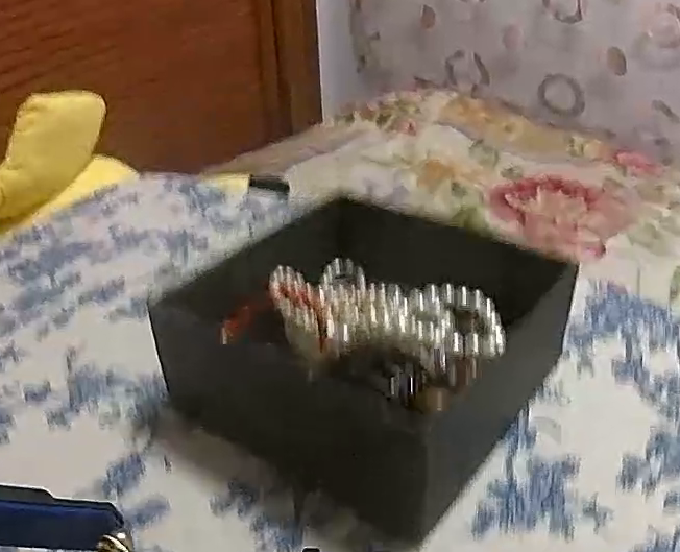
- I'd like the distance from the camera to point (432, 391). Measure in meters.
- 0.219 m.
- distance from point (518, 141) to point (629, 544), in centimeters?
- 123.7 cm.
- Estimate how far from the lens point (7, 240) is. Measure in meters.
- 0.454 m.
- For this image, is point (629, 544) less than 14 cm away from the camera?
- No.
